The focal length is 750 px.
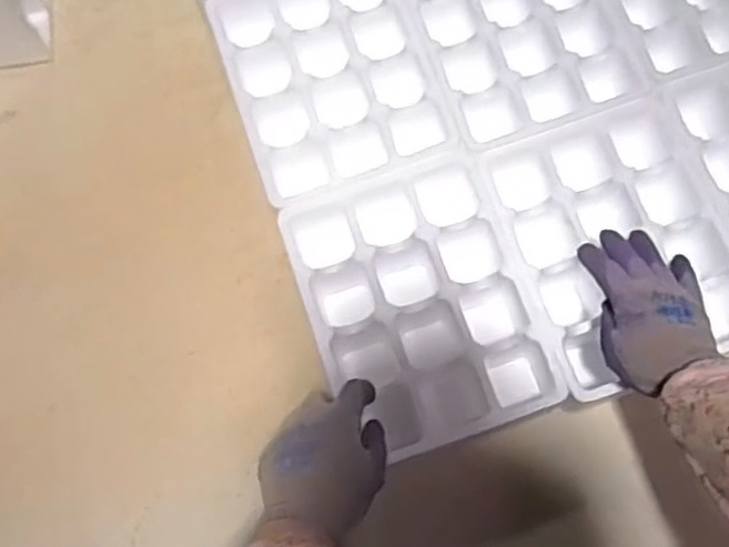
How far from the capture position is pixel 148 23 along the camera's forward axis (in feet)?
2.85

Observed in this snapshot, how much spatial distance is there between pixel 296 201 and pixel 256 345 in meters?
0.14

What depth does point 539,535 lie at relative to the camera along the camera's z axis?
63.5cm

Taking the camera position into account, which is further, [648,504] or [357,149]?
[357,149]

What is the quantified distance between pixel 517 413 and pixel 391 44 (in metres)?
0.38

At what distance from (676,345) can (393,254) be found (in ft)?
0.83

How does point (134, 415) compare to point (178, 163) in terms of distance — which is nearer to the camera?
point (134, 415)

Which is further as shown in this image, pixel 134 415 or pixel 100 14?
pixel 100 14

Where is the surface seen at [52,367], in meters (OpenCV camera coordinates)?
(-0.296, 0.091, 0.742)

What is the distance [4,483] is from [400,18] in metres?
0.58

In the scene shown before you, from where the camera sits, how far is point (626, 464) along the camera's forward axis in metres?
0.64

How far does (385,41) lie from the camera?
753mm

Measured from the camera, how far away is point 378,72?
0.74m

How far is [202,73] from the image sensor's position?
833 mm

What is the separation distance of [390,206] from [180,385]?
0.843 feet

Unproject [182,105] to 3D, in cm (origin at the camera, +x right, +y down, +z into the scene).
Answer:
(-18.9, -17.6, 82.3)

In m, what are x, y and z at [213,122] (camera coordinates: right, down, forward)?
(-0.155, -0.156, 0.809)

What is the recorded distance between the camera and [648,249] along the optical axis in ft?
2.08

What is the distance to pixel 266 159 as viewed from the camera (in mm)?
714

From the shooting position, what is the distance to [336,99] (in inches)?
28.90

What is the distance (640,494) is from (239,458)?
0.36 m

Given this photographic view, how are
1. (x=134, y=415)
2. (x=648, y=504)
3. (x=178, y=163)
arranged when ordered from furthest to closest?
(x=178, y=163) → (x=134, y=415) → (x=648, y=504)

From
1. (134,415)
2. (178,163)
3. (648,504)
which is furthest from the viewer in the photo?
(178,163)
